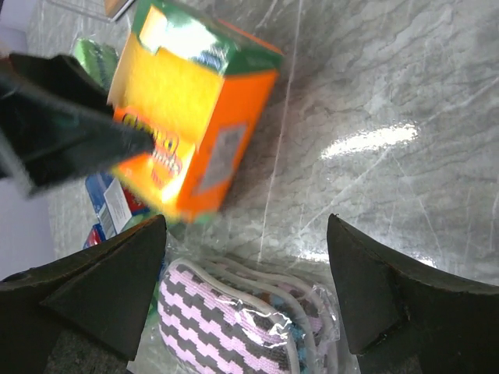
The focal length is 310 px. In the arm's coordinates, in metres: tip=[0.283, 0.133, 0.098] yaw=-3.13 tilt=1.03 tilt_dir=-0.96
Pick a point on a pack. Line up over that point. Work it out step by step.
Pack: at (195, 117)
Spot straight below the gripper: (336, 203)
Error right in the image: about -0.052 m
Error up in the image: about 0.057 m
Image right, in the arm's axes = (cos(yaw), sin(yaw)) = (cos(-3.13), sin(-3.13)) = (-1.000, -0.012)
Image up, in the arm's axes = (-sin(yaw), cos(yaw)) = (0.012, -1.000)
Move = error right * image right + error up * image up = -0.052 * (-1.000, -0.012) + 0.057 * (0.012, -1.000) = (0.053, -0.056) m
Target = tip + move = (0.283, 0.133) + (0.053, -0.056) = (0.336, 0.077) m
Distance to move = sqrt(0.053^2 + (-0.056)^2) = 0.077 m
Lined up to begin with (within 0.02 m)? 0.077 >= 0.02, so no
